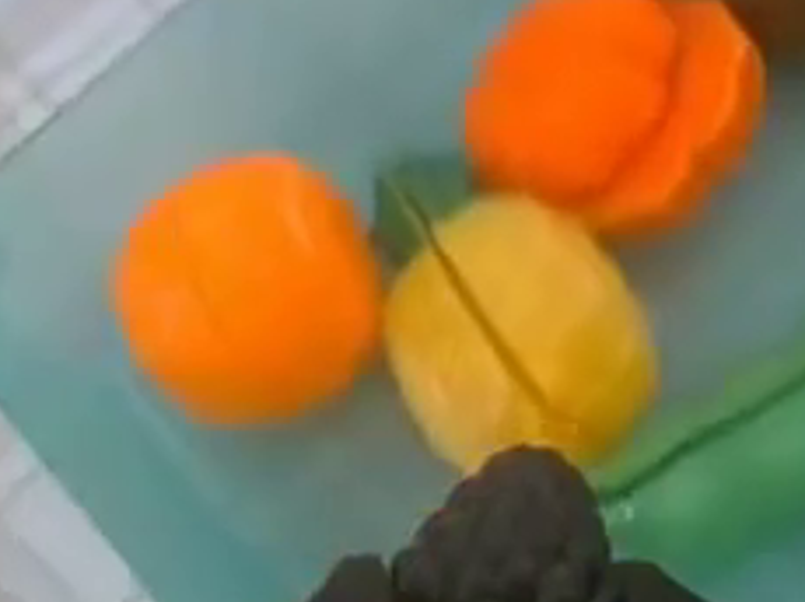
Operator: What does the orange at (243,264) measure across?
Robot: Just about 49 millimetres.
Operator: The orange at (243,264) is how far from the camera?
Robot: The orange at (243,264) sits about 212 millimetres away.
